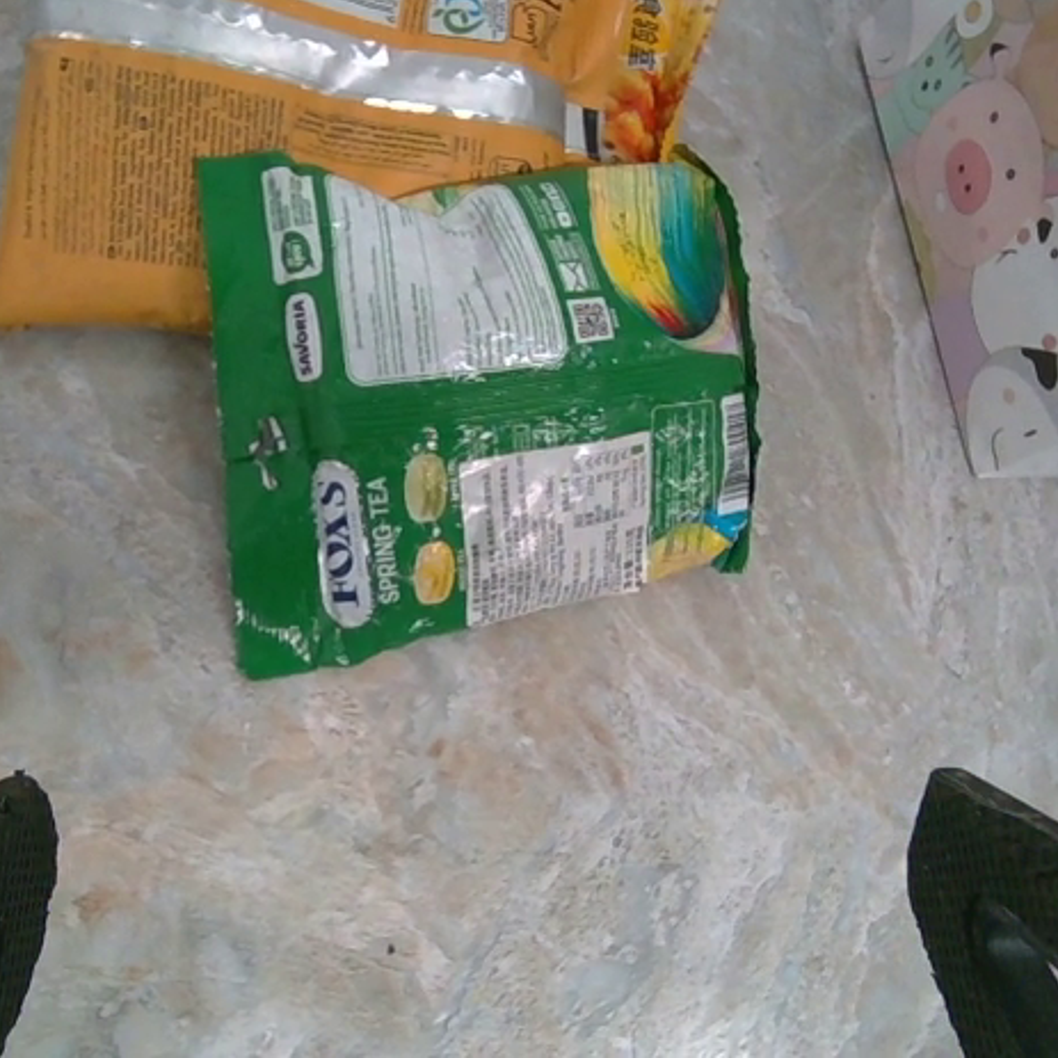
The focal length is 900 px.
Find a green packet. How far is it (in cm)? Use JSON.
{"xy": [490, 382], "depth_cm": 23.1}
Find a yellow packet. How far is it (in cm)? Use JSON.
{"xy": [410, 76], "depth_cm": 25.1}
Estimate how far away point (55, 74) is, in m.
0.222
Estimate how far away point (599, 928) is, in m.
0.248
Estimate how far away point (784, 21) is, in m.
0.384
